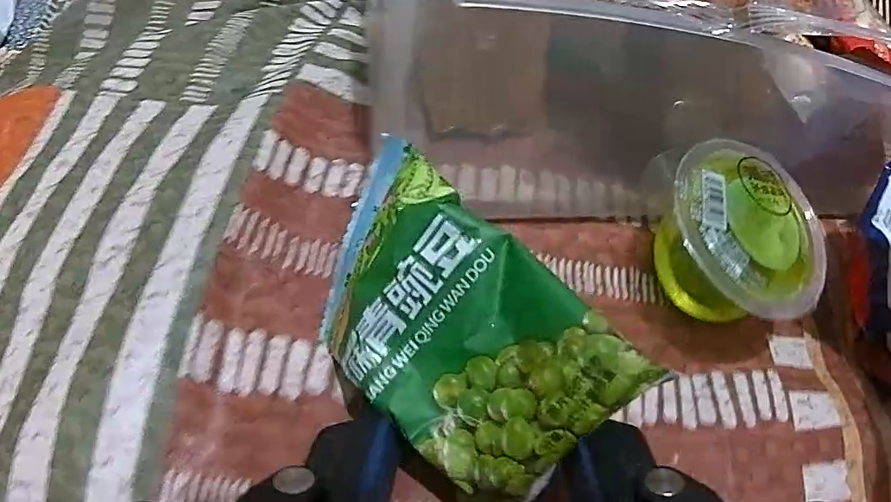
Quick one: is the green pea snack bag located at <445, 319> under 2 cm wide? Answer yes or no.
No
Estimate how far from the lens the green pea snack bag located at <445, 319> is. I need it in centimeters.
Around 10.0 cm
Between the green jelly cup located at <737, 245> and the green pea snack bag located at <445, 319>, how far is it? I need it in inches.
Around 3.4 in
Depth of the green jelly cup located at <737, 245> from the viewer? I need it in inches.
Around 5.3 in
